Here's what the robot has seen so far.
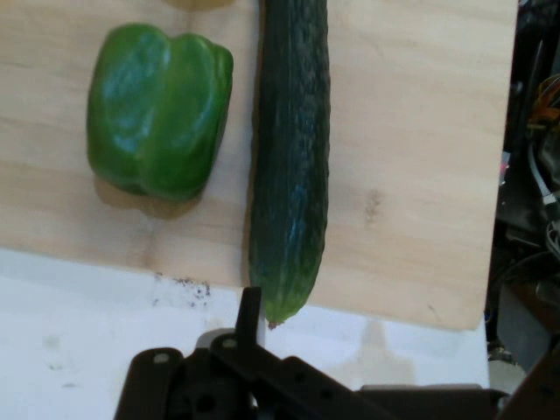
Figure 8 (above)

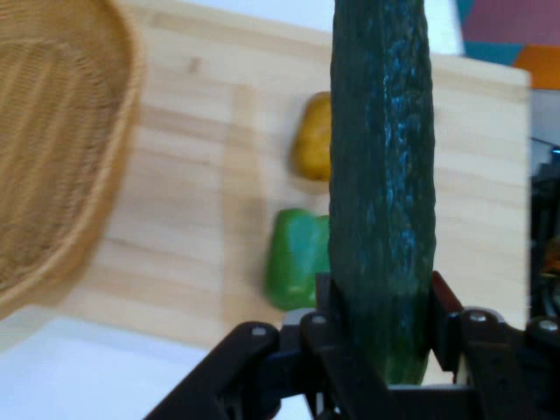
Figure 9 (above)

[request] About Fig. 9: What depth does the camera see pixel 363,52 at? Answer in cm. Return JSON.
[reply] {"value_cm": 15.7}
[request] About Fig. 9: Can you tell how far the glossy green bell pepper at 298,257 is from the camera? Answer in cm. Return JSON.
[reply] {"value_cm": 39.4}
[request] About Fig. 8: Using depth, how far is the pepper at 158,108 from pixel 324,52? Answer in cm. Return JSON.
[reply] {"value_cm": 9.2}
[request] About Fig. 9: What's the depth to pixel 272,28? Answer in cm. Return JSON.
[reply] {"value_cm": 56.6}
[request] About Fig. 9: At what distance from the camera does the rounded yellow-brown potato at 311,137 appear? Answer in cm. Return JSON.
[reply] {"value_cm": 45.9}
